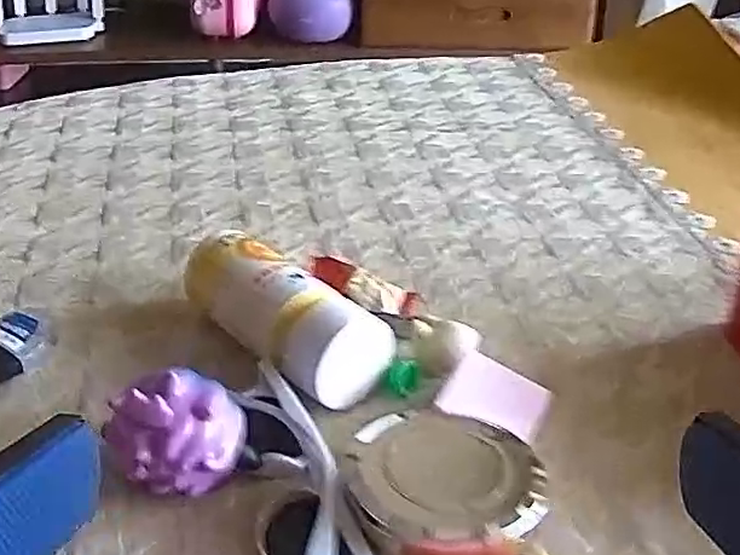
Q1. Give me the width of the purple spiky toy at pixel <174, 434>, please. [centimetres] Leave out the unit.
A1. 5.1

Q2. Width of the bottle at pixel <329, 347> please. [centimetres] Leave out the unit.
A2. 4.4

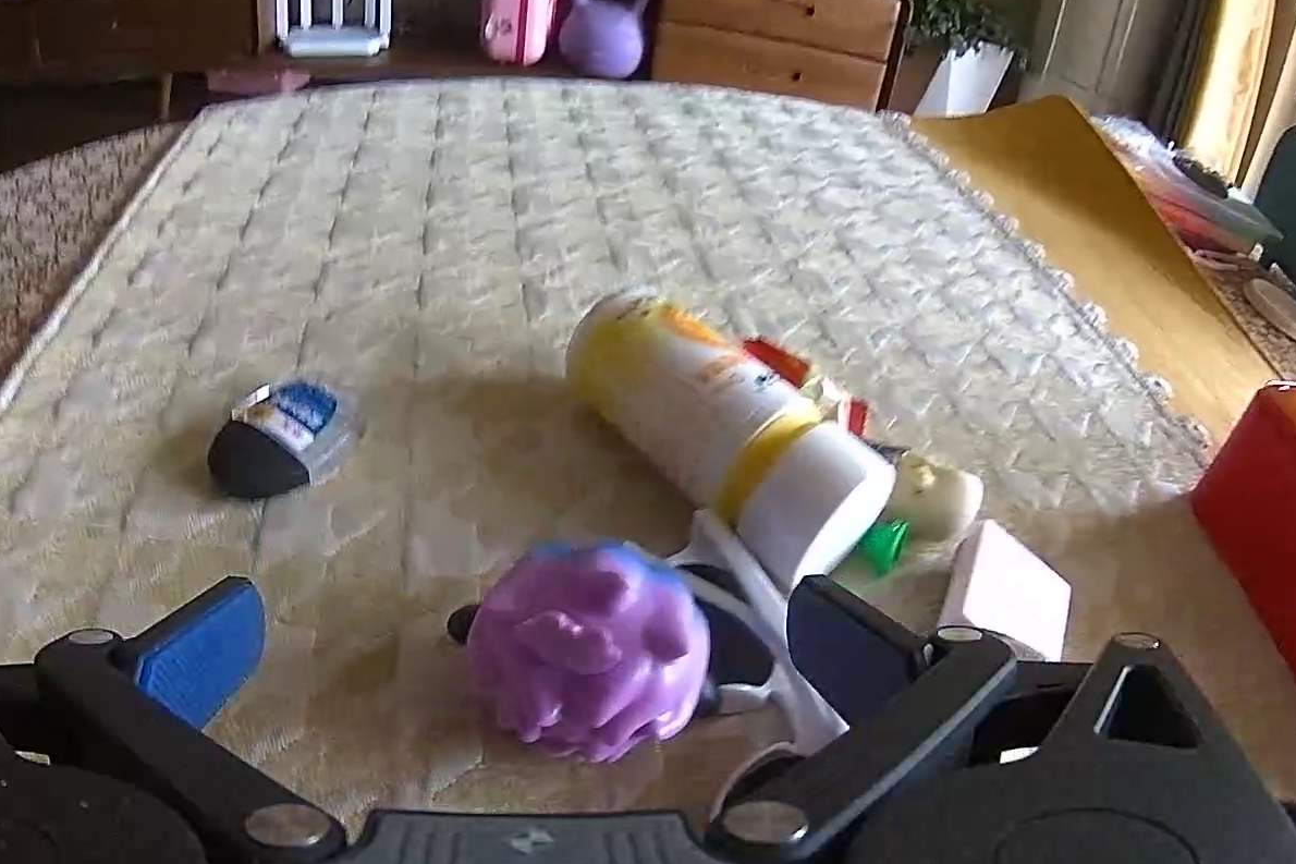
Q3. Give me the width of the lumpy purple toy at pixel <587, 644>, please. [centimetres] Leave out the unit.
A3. 5.1

